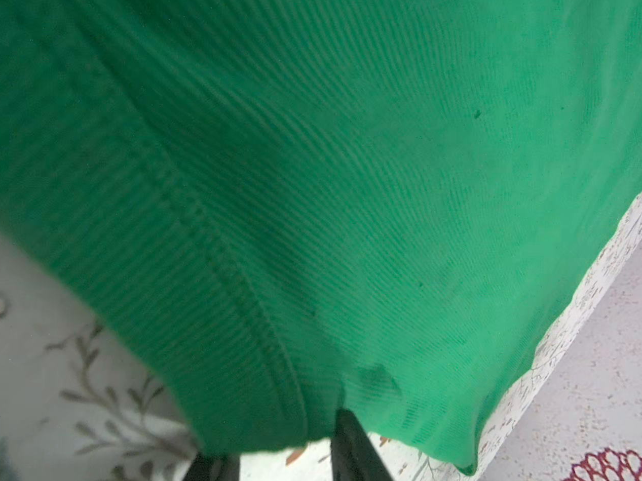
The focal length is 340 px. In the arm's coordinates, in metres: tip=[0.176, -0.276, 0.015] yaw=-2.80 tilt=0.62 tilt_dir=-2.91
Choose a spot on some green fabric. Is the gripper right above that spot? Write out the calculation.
Green fabric: at (322, 150)
Where the gripper would land: (287, 431)
Error right in the picture ≈ 0.015 m
Error up in the picture ≈ 0.070 m
Picture right, in the arm's axes = (cos(yaw), sin(yaw)) = (cos(-2.80), sin(-2.80)) = (-0.942, -0.335)
Picture up, in the arm's axes = (-sin(yaw), cos(yaw)) = (0.335, -0.942)
Move = error right × picture right + error up × picture up = 0.015 × (-0.942, -0.335) + 0.070 × (0.335, -0.942) = (0.009, -0.071) m
New position = tip + move = (0.176, -0.276) + (0.009, -0.071) = (0.185, -0.347) m
Length of the move = √(0.009² + (-0.071)²) = 0.072 m
Lined up (within 0.02 m)? 0.072 ≥ 0.02, so no
